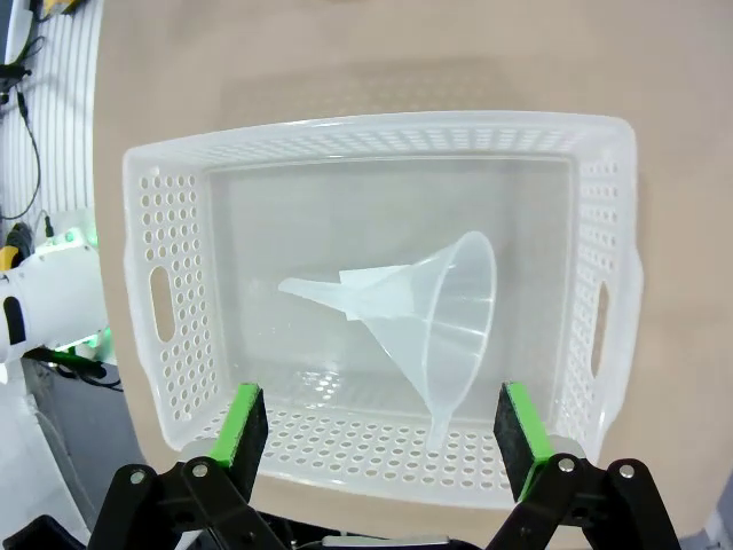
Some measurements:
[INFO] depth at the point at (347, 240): 0.276m
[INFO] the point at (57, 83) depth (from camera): 0.488m
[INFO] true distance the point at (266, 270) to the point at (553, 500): 0.255m
